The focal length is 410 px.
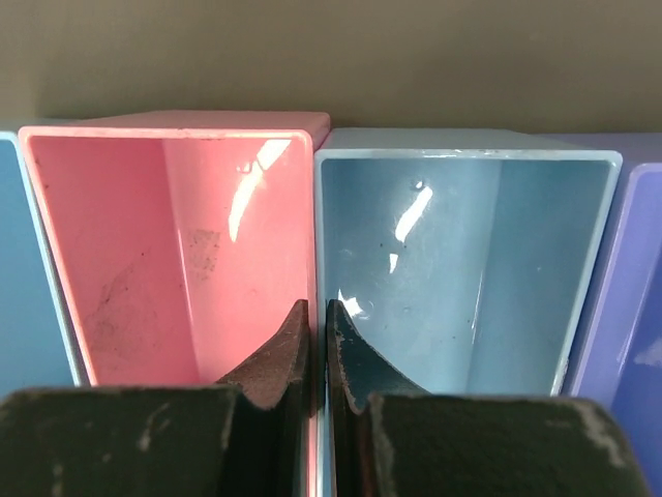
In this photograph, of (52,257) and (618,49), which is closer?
(52,257)

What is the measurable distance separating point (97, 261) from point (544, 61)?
0.185 meters

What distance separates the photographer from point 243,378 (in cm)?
7.8

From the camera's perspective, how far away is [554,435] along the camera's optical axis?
1.23 inches

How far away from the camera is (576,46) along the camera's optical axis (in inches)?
6.14

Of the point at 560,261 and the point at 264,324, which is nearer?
the point at 560,261

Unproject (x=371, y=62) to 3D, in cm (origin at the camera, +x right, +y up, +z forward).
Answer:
(1.7, 7.8, 16.5)

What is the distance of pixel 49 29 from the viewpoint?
17.3 cm

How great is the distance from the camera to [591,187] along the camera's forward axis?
113 mm

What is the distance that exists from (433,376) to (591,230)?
0.406 ft

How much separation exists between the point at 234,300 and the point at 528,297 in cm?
13.4

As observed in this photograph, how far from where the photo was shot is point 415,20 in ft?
0.521

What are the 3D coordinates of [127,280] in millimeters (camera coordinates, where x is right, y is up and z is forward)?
(-80, -11, 158)

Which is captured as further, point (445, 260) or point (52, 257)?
point (445, 260)

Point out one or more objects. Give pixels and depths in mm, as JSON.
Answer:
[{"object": "bins", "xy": [316, 207], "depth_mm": 106}]

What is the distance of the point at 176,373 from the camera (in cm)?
19.9

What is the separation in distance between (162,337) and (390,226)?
0.380 feet

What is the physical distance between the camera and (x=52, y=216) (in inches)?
4.75
